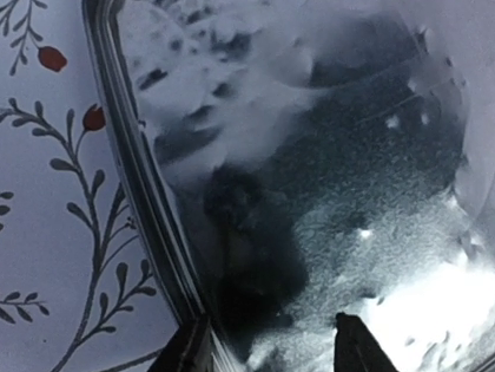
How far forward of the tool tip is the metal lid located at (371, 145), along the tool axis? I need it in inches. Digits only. 1.8
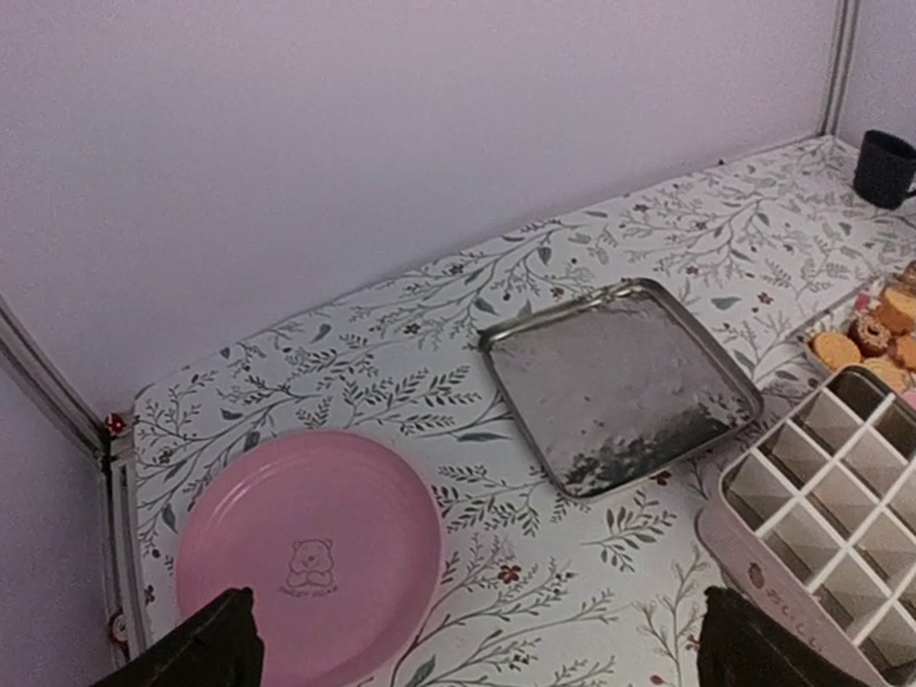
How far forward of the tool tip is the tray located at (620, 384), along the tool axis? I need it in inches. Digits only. 11.8
